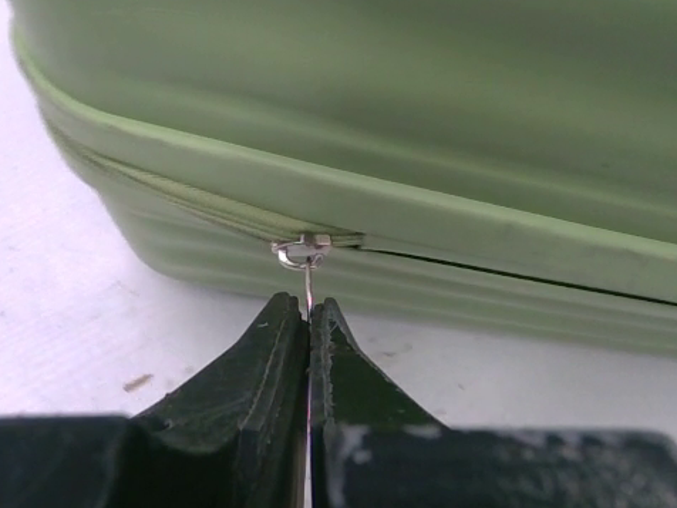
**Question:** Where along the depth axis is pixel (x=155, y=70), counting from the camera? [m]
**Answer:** 0.134 m

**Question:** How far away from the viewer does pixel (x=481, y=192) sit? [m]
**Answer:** 0.151 m

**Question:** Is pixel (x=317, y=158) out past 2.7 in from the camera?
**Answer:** yes

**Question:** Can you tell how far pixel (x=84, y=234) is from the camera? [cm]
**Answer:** 28.5 cm

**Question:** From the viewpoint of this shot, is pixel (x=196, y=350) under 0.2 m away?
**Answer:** no

